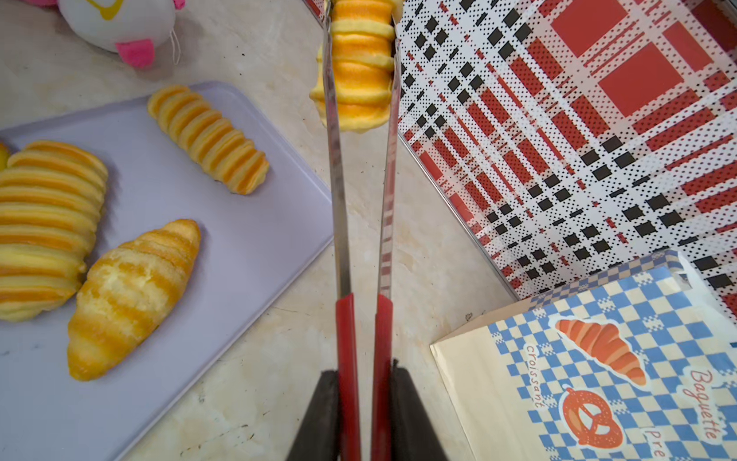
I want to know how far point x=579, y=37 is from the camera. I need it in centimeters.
About 45.7 centimeters

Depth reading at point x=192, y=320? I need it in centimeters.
About 28.3 centimeters

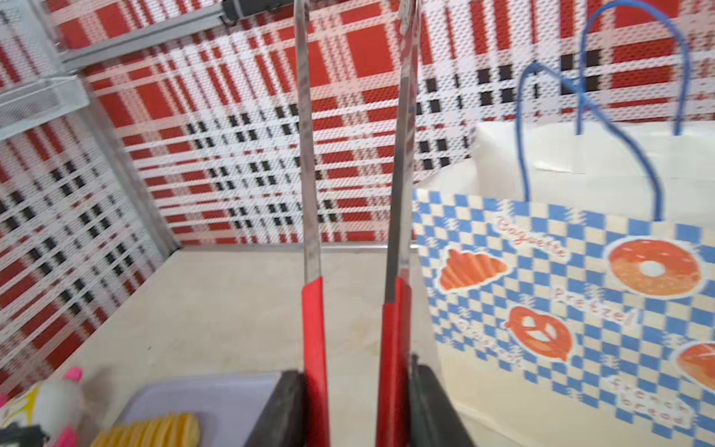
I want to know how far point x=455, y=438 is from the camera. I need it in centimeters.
About 7.2 centimeters

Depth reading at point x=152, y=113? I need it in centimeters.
About 78.2 centimeters

